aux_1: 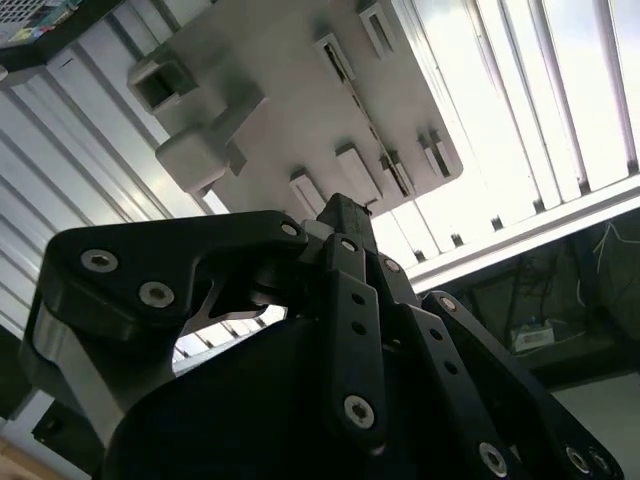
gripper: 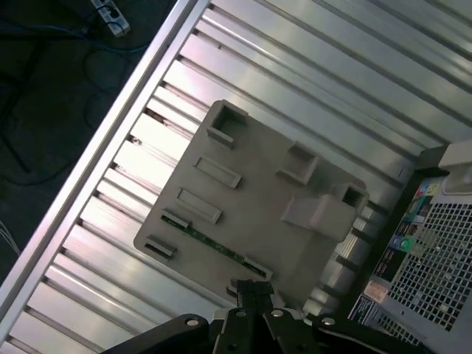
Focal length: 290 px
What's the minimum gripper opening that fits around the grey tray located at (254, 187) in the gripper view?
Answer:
8.5 inches.
